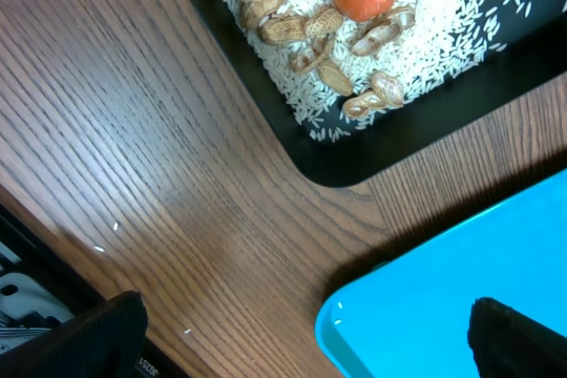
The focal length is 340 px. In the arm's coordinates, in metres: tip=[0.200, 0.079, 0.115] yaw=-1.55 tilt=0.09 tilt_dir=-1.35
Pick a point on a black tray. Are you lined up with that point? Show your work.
Black tray: pixel (558, 41)
Where the gripper would land: (290, 160)
Offset right in the picture ~ 0.135 m
Offset up in the picture ~ 0.068 m
Picture right, in the arm's axes = (cos(yaw), sin(yaw)) = (cos(-1.55), sin(-1.55)) = (0.021, -1.000)
Picture up, in the arm's axes = (-sin(yaw), cos(yaw)) = (1.000, 0.021)
Move = offset right * picture right + offset up * picture up = 0.135 * (0.021, -1.000) + 0.068 * (1.000, 0.021) = (0.071, -0.134) m
Goal = tip + move = (0.200, 0.079) + (0.071, -0.134) = (0.271, -0.055) m
Distance to move = sqrt(0.071**2 + (-0.134)**2) = 0.152 m
Lined up (within 0.02 m)? 0.152 >= 0.02, so no
